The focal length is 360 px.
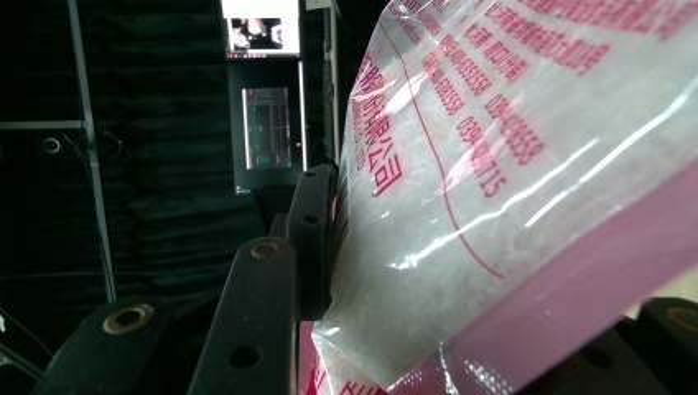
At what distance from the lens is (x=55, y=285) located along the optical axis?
196.5 cm

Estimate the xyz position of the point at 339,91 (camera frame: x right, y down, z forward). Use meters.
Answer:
(-0.031, -0.368, 1.235)

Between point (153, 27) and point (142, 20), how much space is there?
63 millimetres

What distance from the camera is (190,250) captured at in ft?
6.35

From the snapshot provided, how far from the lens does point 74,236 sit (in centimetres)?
192.3

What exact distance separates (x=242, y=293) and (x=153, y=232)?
6.989ft

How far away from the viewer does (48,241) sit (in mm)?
1924

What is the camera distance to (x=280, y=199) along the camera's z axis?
1.69m

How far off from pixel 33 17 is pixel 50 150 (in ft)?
2.12

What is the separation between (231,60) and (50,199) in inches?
50.08

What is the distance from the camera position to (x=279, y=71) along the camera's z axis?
62.95 inches

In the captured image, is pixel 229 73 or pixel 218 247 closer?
pixel 229 73

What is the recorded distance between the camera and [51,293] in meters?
1.97

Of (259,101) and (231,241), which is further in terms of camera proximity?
(231,241)

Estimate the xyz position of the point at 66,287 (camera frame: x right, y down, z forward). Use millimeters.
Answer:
(-1568, 496, 1968)

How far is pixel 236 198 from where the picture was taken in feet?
6.20

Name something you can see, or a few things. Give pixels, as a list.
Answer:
- bag [527,165]
